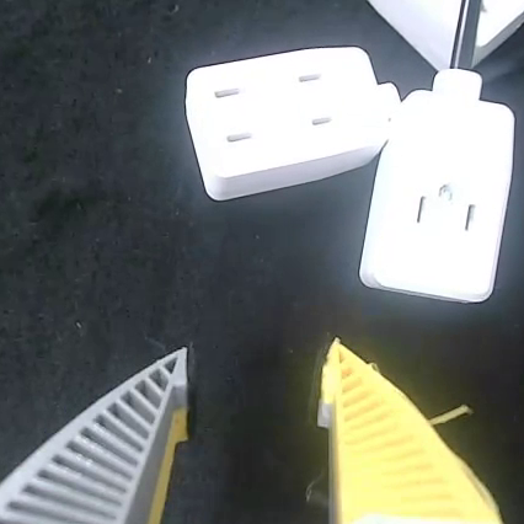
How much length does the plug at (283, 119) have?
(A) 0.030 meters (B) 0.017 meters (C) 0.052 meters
C

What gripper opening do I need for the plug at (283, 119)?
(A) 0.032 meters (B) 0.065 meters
A

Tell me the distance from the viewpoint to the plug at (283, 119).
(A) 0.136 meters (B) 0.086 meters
A

